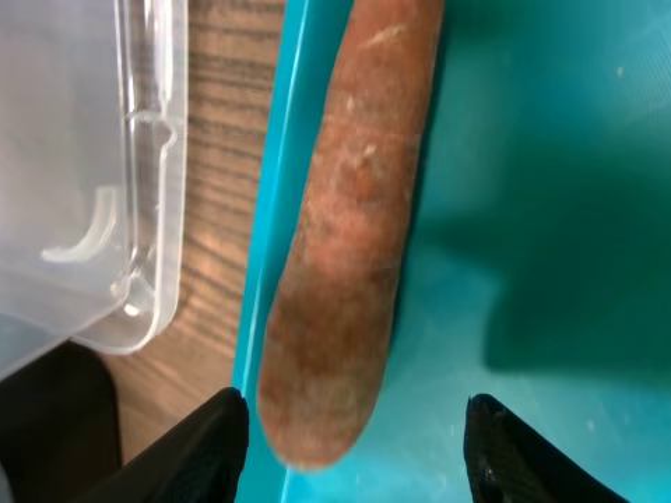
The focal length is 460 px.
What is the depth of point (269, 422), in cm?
10.0
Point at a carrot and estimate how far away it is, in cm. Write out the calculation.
Location: (350, 238)
Edge pixels: (298, 222), (406, 240)
Span in the image = sqrt((406 - 298)^2 + (240 - 222)^2) = 109 px
Actual span: about 2.2 cm
Depth = focal length * actual span / span in the image = 460 * 2.2 / 109 = 9.3 cm
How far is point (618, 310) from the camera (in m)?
0.094
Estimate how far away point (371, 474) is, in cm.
13.2
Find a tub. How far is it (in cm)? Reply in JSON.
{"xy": [51, 155], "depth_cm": 13.6}
